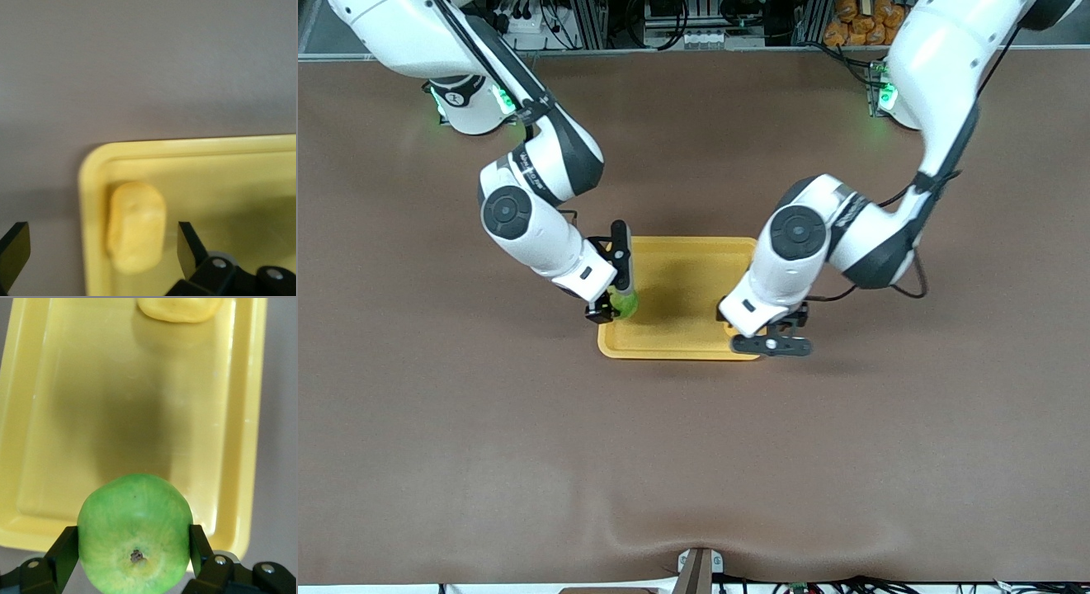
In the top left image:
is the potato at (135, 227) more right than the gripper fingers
Yep

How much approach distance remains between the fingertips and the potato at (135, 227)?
8.1 cm

